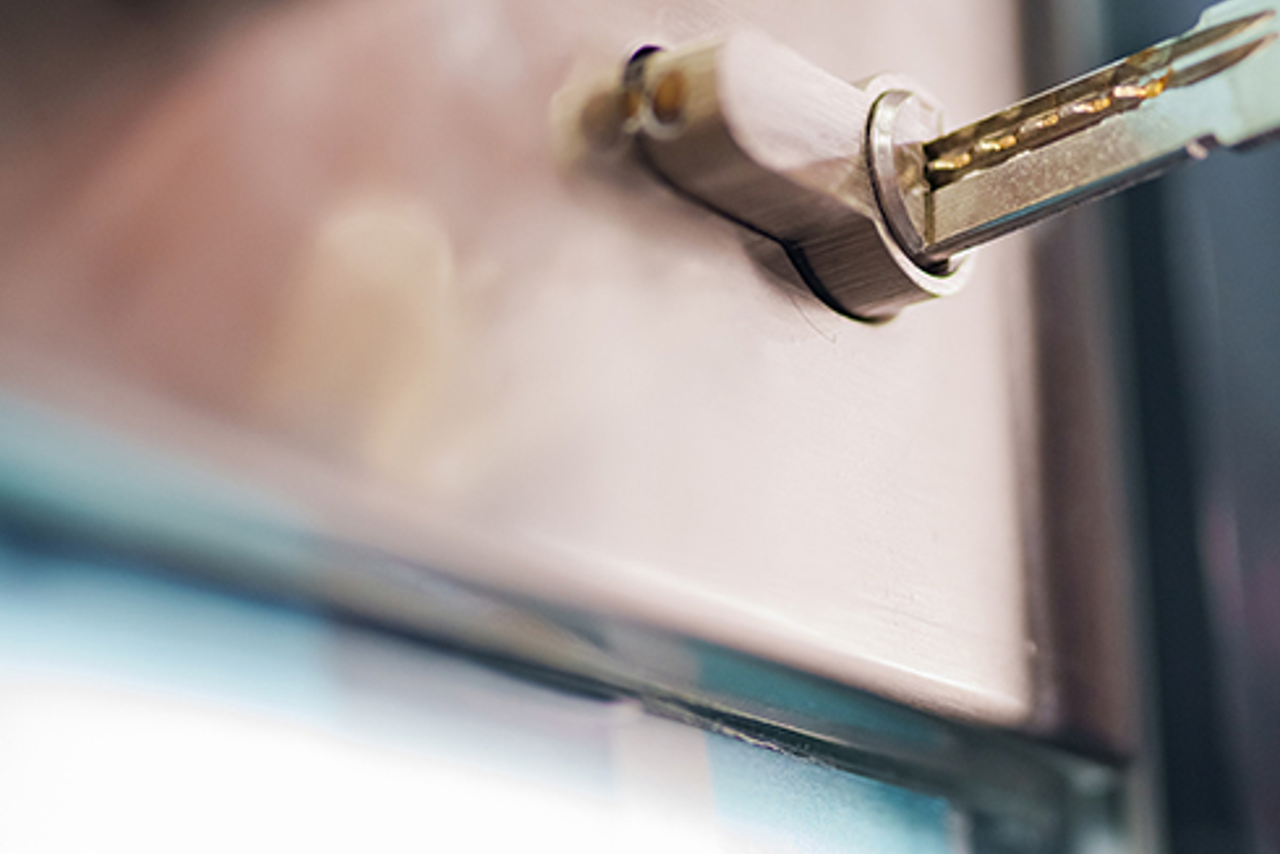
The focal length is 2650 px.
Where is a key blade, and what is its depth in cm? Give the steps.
Location: (1090, 134)
Opposite edges: (918, 223), (1278, 37)
Size in the image = √((1278 − 918)² + (223 − 37)²) = 405 px
Actual size ≈ 2.4 cm
Depth = focal length × actual size ÷ size in the image = 2650 × 2.4 ÷ 405 = 15.7 cm
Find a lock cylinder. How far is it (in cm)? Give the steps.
Location: (795, 163)
Opposite edges: (641, 53), (960, 280)
Size in the image = √((960 − 641)² + (280 − 53)²) = 392 px
Actual size ≈ 2.4 cm
Depth = focal length × actual size ÷ size in the image = 2650 × 2.4 ÷ 392 = 16.2 cm
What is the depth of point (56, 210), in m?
0.133
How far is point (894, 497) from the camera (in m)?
0.180
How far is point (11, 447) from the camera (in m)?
0.132
